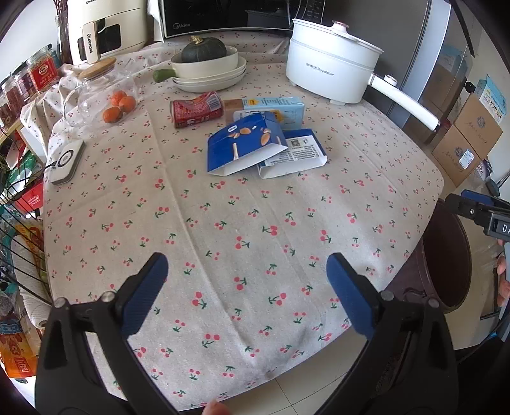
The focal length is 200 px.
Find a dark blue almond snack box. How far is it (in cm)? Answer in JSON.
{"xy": [254, 139], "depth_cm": 22.6}
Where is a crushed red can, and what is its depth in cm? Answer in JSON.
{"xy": [206, 107], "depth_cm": 27.9}
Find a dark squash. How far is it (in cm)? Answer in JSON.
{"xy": [200, 49], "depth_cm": 30.5}
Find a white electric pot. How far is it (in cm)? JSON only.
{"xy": [328, 62], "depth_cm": 30.8}
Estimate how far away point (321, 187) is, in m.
0.243
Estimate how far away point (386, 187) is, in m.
0.250
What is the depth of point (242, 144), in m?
0.233
